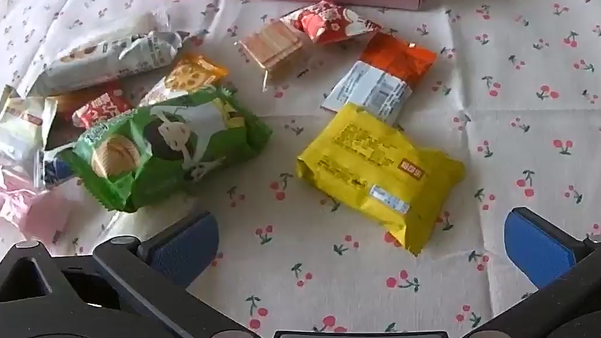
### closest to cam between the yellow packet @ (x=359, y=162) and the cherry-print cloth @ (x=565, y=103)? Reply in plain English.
In the comparison between the yellow packet @ (x=359, y=162) and the cherry-print cloth @ (x=565, y=103), the closer to the camera is the yellow packet.

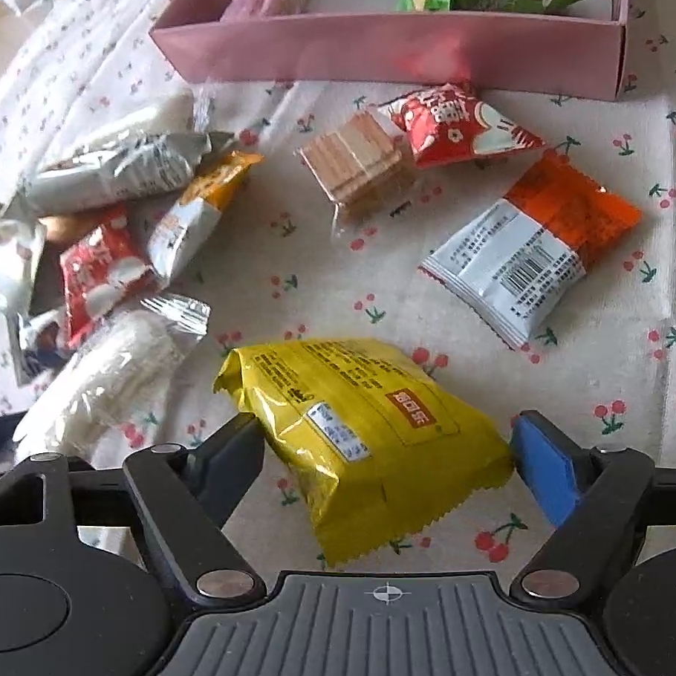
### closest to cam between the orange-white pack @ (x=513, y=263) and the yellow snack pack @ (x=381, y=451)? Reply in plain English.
In the comparison between the orange-white pack @ (x=513, y=263) and the yellow snack pack @ (x=381, y=451), the closer to the camera is the yellow snack pack.

